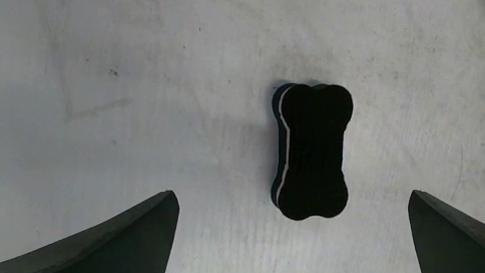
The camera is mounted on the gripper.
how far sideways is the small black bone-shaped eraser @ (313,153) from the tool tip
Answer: 0.4 inches to the right.
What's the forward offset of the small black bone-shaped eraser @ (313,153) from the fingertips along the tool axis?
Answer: Roughly 1.8 inches.
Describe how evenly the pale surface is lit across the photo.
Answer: The lighting is dim and slightly uneven, with some patches of the surface brighter than others.
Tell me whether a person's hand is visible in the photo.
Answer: No, there is no person's hand in view.
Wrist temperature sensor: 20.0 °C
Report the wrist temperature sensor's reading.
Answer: The wrist temperature sensor reads 20.0 °C.
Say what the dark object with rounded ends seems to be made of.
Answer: It seems to be made of a soft material such as foam or felt.
